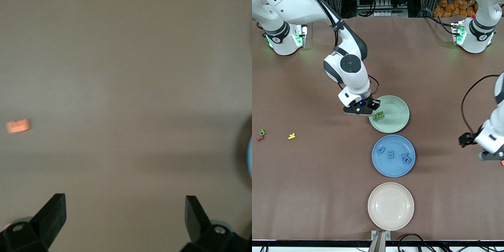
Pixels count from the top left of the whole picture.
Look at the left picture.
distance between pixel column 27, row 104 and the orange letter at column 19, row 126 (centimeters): 4.3
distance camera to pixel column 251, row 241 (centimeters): 9.2
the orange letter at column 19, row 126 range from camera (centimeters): 38.2
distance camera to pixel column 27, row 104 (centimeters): 38.4
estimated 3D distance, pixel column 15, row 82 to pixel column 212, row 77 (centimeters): 36.0
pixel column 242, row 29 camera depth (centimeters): 35.3
